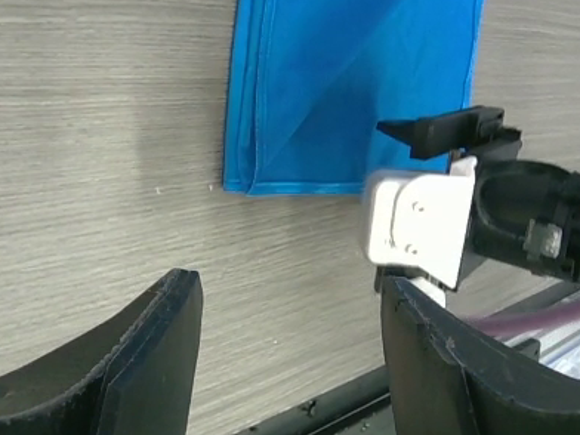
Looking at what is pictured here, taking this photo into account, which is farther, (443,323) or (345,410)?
(345,410)

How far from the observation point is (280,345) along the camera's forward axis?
0.410 metres

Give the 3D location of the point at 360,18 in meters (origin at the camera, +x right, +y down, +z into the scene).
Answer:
(0.048, -0.137, 0.397)

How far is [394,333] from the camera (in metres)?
0.127

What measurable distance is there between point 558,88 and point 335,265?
13.88 inches

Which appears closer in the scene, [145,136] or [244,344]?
[145,136]

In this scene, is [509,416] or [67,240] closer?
[509,416]

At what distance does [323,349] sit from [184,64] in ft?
0.772

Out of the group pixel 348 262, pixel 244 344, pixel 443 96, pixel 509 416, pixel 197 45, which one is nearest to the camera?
pixel 509 416

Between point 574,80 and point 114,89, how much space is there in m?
0.529

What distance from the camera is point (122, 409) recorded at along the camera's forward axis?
84 millimetres

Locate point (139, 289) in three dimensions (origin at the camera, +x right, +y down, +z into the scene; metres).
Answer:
(-0.085, 0.040, 0.330)

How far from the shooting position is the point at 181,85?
0.322m

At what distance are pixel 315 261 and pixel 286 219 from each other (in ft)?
0.148

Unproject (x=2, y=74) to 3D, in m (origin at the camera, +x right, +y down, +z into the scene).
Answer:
(-0.130, -0.065, 0.263)

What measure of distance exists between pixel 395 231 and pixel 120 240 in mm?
151

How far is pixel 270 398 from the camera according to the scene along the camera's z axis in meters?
0.413

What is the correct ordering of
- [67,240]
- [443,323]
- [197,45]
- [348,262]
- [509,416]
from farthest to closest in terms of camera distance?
1. [348,262]
2. [197,45]
3. [67,240]
4. [443,323]
5. [509,416]

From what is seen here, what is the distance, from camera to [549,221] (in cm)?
29.0

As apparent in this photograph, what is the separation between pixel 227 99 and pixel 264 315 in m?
0.147

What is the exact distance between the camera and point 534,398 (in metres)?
0.063

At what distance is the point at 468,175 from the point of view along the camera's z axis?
0.898 feet

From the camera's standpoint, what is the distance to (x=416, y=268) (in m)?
0.264
